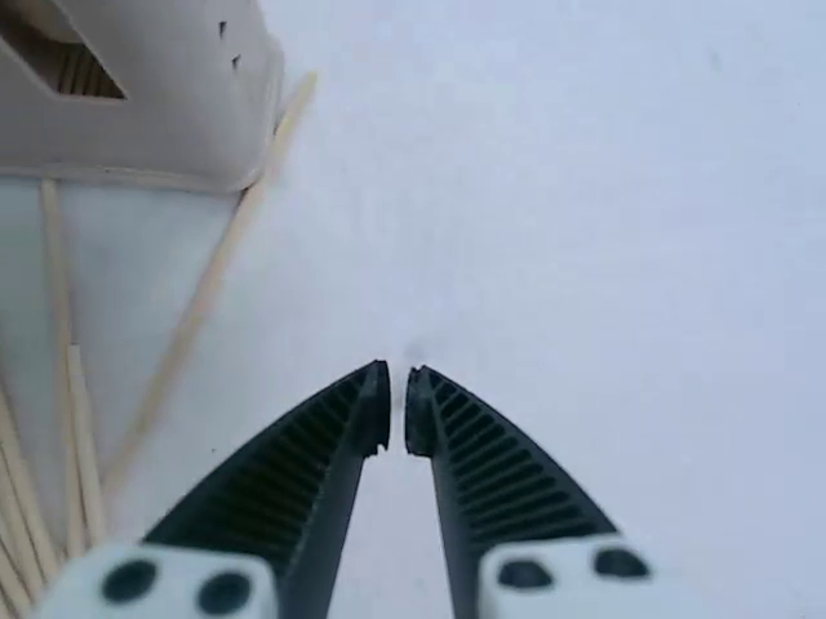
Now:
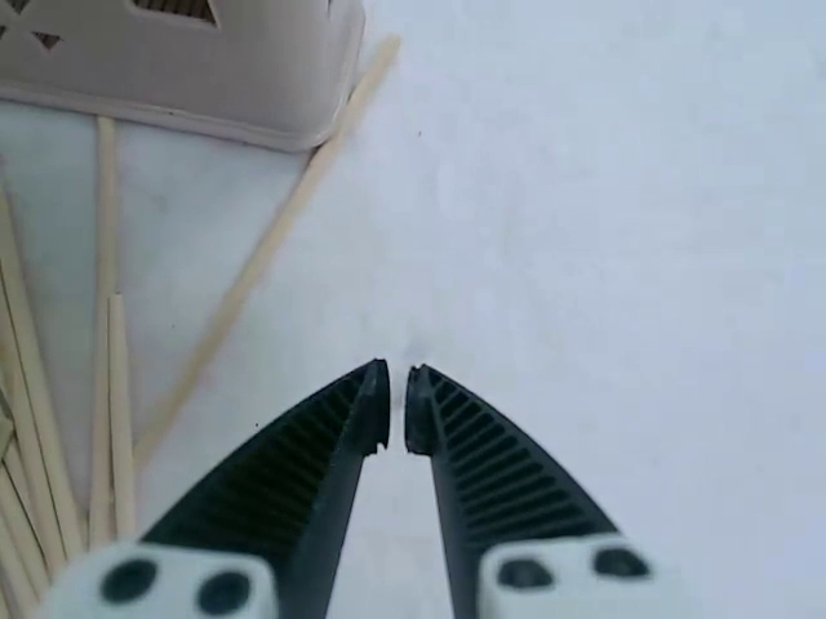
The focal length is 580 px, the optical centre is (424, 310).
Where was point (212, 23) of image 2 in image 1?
[122, 98]
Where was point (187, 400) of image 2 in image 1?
[147, 435]
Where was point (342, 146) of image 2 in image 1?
[271, 183]
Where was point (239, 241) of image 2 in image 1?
[182, 283]
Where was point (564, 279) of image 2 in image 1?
[489, 287]
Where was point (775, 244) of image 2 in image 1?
[682, 234]
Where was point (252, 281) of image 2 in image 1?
[197, 319]
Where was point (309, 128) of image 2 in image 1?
[234, 172]
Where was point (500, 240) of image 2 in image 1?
[426, 257]
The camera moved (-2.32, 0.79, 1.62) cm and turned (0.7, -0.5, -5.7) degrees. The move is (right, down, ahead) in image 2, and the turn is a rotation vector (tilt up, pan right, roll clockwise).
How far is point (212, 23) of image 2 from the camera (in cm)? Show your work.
Match in image 1: (122, 98)
Lens distortion: small
Corrected for the turn = (122, 98) rotated by (-0.7, 0.5, 5.7) degrees = (152, 79)
Disparity in x = 152 − 212 = -60 px
Pixels from centre = 152 − 424 = -272 px
Depth = (focal length × move right − pixels from centre × move ahead) ÷ disparity = (580 × (-2.32) − (-272) × 1.62) ÷ (-60) = (-1345.6 − (-440.64)) ÷ (-60) = -904.96 ÷ (-60) = 15.1 cm
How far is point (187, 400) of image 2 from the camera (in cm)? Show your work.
Match in image 1: (147, 435)
Lens distortion: small
Corrected for the turn = (147, 435) rotated by (-0.7, 0.5, 5.7) degrees = (141, 414)
Disparity in x = 141 − 187 = -46 px
Pixels from centre = 141 − 424 = -283 px
Depth = (focal length × move right − pixels from centre × move ahead) ÷ disparity = (580 × (-2.32) − (-283) × 1.62) ÷ (-46) = (-1345.6 − (-458.46)) ÷ (-46) = -887.14 ÷ (-46) = 19.3 cm
